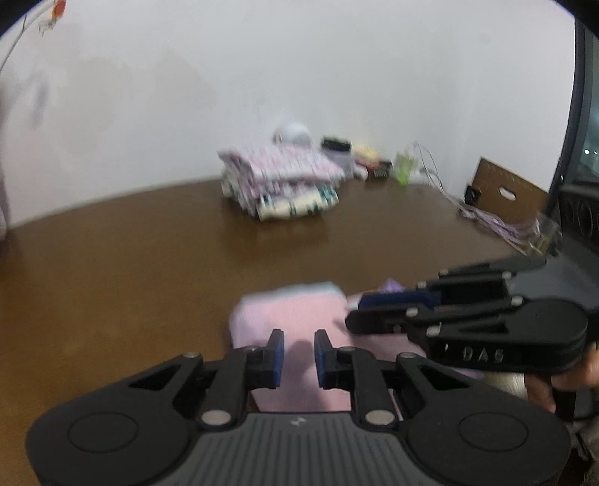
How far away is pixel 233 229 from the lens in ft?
1.243

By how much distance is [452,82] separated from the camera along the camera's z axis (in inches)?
36.73

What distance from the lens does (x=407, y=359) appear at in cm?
9.4

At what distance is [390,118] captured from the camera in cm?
82.7

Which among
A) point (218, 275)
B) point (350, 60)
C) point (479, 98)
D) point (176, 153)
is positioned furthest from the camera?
point (479, 98)

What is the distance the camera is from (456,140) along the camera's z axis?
4.036ft

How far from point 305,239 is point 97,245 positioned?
0.289 meters

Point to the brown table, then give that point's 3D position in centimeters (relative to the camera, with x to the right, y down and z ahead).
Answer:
[131,262], at (-19.4, -1.0, 28.2)

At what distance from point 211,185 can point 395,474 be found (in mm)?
556

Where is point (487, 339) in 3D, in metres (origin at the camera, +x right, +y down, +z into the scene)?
(0.094, 0.034, 0.113)

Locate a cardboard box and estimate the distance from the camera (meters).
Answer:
(509, 194), 0.984 meters

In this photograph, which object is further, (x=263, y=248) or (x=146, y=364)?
(x=263, y=248)

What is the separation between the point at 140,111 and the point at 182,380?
20.72 inches

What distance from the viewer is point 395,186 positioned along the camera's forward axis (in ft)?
2.486

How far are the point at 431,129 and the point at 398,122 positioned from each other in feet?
0.955

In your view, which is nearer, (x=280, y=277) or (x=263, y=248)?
(x=280, y=277)

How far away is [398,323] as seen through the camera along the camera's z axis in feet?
0.583

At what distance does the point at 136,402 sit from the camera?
59mm

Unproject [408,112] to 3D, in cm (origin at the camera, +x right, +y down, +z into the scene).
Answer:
(41.1, -59.5, 86.6)
